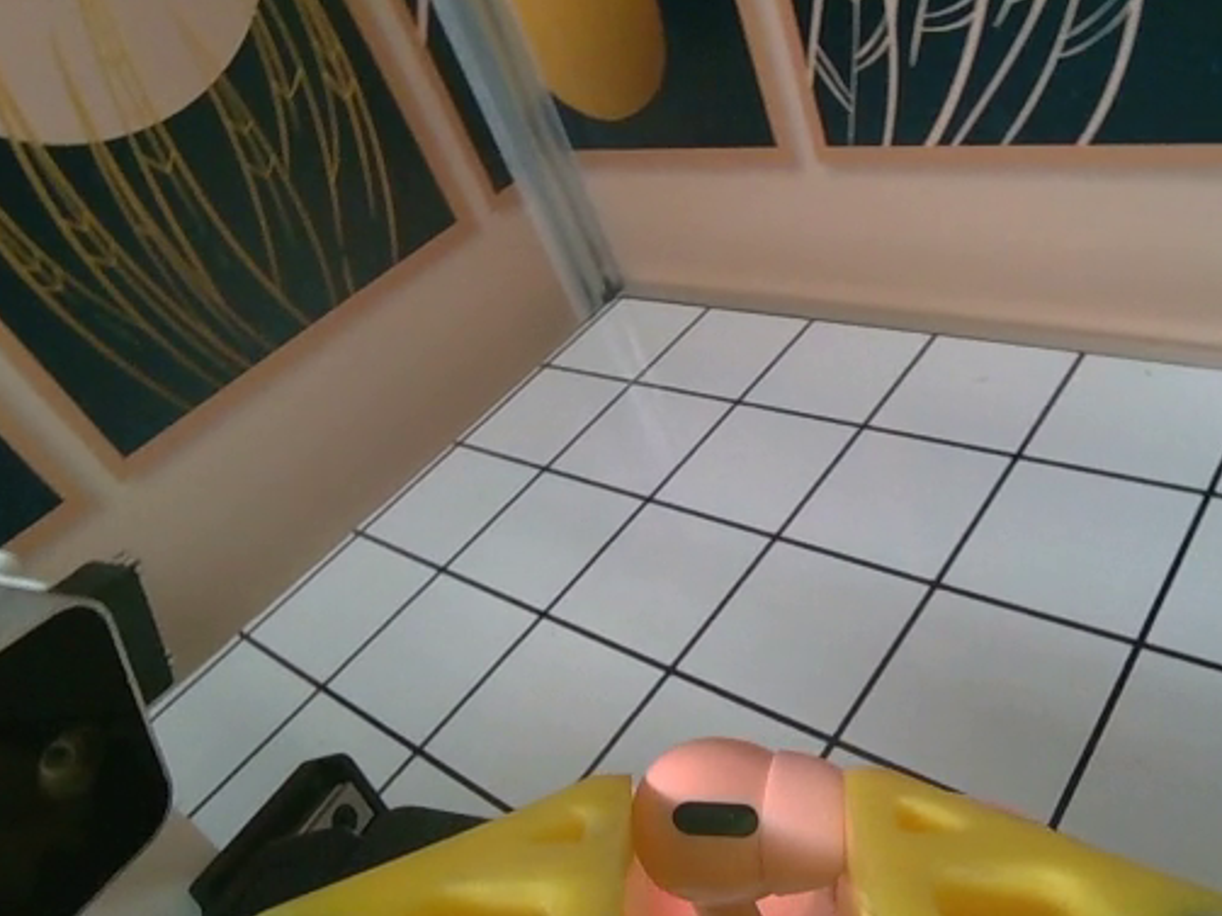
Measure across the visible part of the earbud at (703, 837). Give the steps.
Real size ≈ 1.7 cm
Opposite edges: (634, 802), (807, 890)
Apparent size = √((807 − 634)² + (890 − 802)²) = 194 px
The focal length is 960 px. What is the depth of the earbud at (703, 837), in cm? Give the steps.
Distance from the camera = focal length × real size ÷ apparent size = 960 × 1.7 ÷ 194 = 8.4 cm
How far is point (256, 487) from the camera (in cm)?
69.1
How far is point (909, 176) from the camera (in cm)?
63.0
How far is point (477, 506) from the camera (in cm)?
65.7
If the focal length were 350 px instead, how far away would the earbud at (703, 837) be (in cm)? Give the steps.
Distance from the camera = focal length × real size ÷ apparent size = 350 × 1.7 ÷ 194 = 3.1 cm
